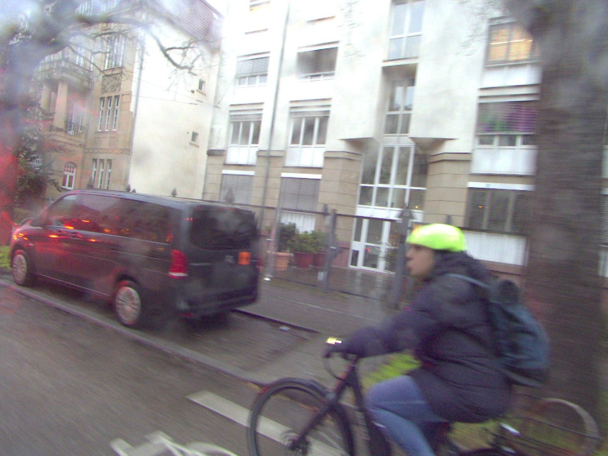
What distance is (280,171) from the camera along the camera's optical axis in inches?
694

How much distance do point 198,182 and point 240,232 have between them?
80.3ft

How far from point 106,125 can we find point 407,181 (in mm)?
20881

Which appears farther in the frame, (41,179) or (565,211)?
(41,179)

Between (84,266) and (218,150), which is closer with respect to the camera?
(84,266)

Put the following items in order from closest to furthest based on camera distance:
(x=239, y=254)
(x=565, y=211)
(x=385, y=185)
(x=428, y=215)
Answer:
(x=565, y=211), (x=239, y=254), (x=428, y=215), (x=385, y=185)

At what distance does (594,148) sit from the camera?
3.09 meters

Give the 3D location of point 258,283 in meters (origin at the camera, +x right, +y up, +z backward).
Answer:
(-0.74, -0.88, -6.12)

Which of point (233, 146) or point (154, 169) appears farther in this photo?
point (154, 169)

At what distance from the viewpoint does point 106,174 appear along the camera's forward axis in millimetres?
25121

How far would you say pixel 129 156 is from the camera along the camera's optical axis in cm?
2444

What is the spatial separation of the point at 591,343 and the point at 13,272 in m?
8.85

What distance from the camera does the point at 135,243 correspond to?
208 inches

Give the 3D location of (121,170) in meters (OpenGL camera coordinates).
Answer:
(-11.43, 3.49, -24.16)

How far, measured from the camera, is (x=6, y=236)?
32.0 feet

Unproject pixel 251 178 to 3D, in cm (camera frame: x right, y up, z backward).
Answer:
(-256, 235, -1860)

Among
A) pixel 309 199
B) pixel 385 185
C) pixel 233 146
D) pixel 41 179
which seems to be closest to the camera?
pixel 385 185

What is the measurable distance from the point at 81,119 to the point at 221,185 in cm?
1492

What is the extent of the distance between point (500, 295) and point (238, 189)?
18039 millimetres

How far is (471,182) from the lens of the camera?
1321 centimetres

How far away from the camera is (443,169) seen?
13776 millimetres

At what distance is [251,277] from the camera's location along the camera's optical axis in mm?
5937

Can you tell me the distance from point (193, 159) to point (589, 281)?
28.3 m
